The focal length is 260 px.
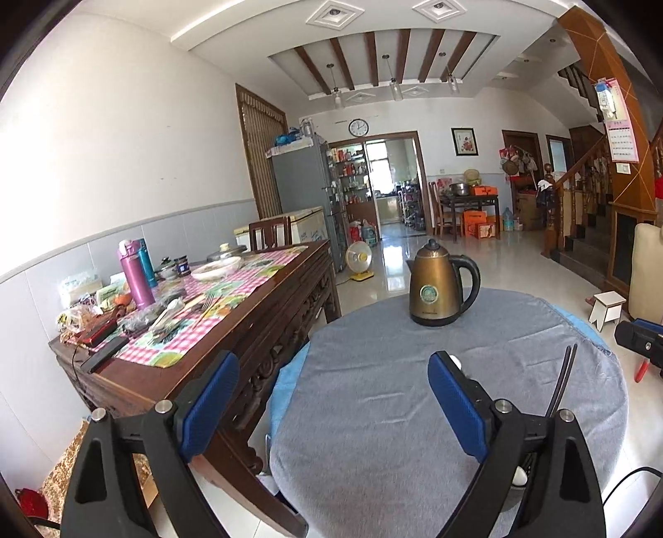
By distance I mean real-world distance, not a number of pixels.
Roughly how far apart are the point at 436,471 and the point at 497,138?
5.55 meters

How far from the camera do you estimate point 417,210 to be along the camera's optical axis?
15.852ft

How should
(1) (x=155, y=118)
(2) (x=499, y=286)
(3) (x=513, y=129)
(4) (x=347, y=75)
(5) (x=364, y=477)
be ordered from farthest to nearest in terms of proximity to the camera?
1. (3) (x=513, y=129)
2. (4) (x=347, y=75)
3. (2) (x=499, y=286)
4. (1) (x=155, y=118)
5. (5) (x=364, y=477)

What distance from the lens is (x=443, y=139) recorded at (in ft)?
12.82

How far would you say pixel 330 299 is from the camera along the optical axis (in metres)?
1.14

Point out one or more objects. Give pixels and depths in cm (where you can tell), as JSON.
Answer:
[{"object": "small white stool", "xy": [607, 308]}, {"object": "chopsticks", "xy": [561, 380]}, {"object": "fork", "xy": [209, 299], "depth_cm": 60.2}, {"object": "carved wooden side table", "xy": [257, 339], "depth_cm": 52.7}, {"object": "brass-coloured kettle", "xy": [439, 285], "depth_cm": 64.7}]

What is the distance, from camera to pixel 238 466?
374 millimetres

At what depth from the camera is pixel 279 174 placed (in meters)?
3.00

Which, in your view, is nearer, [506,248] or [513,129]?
[506,248]

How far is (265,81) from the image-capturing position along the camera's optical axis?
245.6 centimetres

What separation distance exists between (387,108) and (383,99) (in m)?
0.20

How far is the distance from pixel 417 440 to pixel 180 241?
1.72 metres

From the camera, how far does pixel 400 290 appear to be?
8.047 feet

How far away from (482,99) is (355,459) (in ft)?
18.84

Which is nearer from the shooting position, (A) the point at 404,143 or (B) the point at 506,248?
(B) the point at 506,248

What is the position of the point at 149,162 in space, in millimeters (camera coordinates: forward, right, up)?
(1171, -1151, 775)

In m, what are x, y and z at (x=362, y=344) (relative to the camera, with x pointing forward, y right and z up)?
(0.668, 0.085, -0.162)

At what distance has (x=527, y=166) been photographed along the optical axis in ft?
11.92
